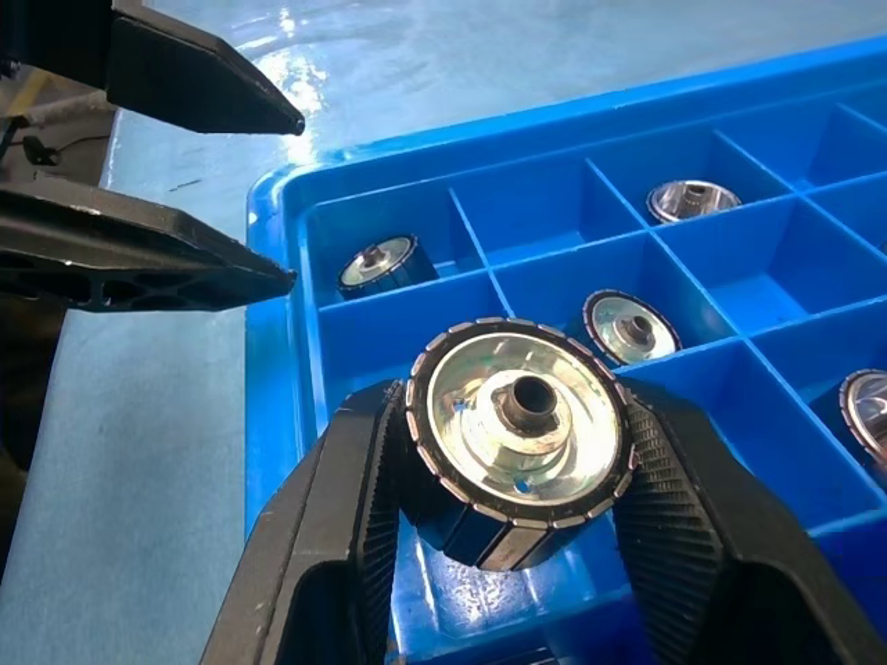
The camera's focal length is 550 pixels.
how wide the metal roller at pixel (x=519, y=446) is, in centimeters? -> 3.4 centimeters
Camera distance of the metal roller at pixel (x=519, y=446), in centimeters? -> 7.9 centimeters
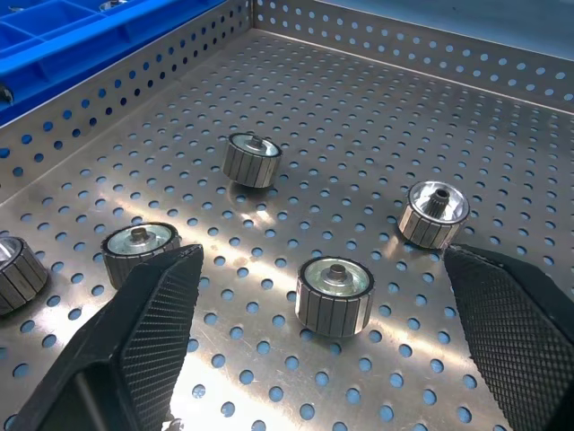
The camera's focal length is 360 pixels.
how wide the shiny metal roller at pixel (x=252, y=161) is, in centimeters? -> 3.5 centimeters
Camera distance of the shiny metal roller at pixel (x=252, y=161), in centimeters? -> 22.8 centimeters
